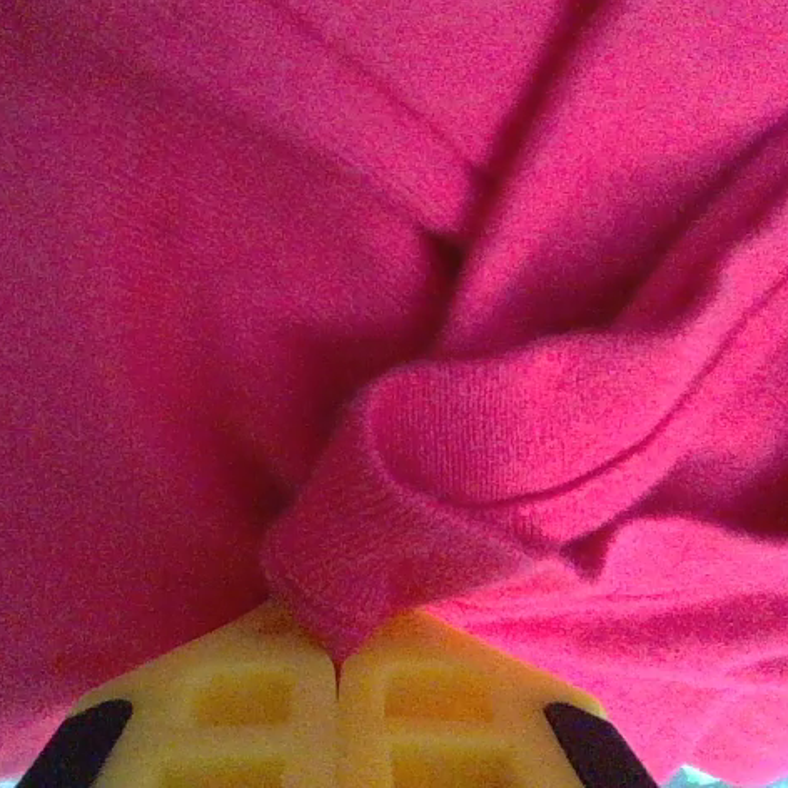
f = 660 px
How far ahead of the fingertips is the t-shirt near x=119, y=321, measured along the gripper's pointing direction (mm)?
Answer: 5mm.
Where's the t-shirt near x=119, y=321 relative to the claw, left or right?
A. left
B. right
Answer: A
